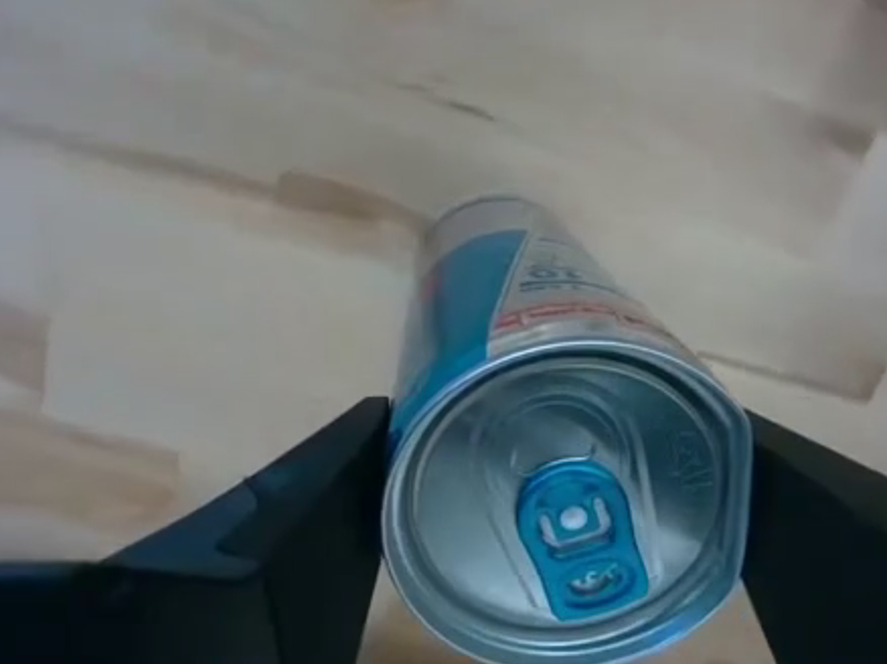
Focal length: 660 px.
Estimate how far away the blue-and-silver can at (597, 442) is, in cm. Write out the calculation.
Real size ~ 5.0 cm
Opposite edges: (393, 418), (749, 460)
Apparent size = sqrt((749 - 393)**2 + (460 - 418)**2) = 358 px
Depth = focal length * real size / apparent size = 660 * 5.0 / 358 = 9.2 cm
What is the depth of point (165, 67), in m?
0.19
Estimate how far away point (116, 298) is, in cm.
21.8
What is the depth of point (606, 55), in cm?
19.6
